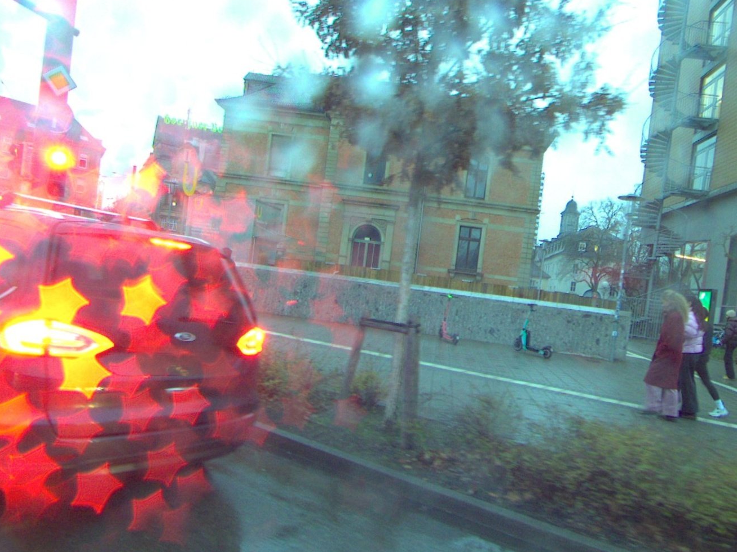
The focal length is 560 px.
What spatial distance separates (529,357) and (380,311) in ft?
15.8

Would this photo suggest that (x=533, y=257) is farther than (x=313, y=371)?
Yes

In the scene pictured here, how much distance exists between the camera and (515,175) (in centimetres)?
557

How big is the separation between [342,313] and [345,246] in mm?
17375

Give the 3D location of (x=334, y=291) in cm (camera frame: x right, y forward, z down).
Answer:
(-98, 1670, 45)

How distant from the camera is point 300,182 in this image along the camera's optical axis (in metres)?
35.1

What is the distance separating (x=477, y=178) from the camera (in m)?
6.06

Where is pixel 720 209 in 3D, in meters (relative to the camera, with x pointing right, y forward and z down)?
(17.79, 27.07, -3.27)

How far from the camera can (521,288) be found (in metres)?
29.4

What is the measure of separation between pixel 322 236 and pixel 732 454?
29199 mm

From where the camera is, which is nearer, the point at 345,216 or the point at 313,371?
the point at 313,371

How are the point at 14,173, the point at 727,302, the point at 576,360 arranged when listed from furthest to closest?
the point at 727,302 → the point at 576,360 → the point at 14,173

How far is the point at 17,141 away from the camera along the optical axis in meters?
10.3

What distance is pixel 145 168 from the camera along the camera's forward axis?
11.2 meters

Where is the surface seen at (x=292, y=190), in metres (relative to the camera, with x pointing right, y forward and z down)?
(-4.60, 35.09, -5.08)

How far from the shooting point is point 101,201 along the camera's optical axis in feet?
35.9

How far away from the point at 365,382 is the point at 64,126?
304 inches

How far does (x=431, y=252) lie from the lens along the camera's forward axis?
111ft

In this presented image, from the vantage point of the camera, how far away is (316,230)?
34.9 metres

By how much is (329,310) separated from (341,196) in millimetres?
18160

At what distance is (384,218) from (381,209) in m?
0.55

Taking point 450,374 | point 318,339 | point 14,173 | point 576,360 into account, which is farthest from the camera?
point 576,360

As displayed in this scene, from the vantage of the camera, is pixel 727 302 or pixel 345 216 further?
pixel 345 216
